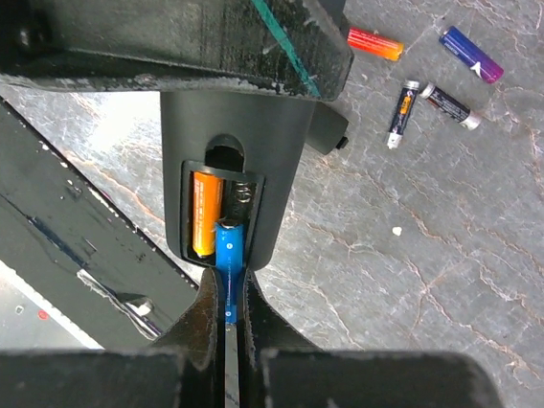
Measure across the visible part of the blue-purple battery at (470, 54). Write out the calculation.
Physical span ~ 4.3 cm
Opposite edges: (445, 32), (498, 79)
Span in the image = sqrt((498 - 445)**2 + (79 - 32)**2) = 71 px
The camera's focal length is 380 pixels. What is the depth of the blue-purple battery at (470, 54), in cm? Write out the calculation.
Distance = focal length * physical span / span in the image = 380 * 4.3 / 71 = 23.0 cm
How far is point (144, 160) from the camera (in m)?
0.281
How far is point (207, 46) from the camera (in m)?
0.085
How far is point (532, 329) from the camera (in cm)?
29.3
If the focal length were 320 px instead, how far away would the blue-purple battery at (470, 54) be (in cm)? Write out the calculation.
Distance = focal length * physical span / span in the image = 320 * 4.3 / 71 = 19.4 cm
